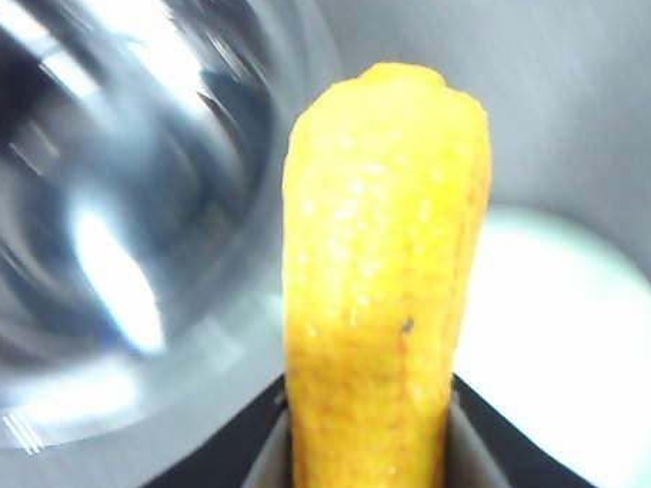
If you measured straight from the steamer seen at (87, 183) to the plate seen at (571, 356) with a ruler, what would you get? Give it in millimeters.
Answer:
276
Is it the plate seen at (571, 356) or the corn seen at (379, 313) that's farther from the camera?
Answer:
plate
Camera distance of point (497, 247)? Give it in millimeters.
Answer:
347
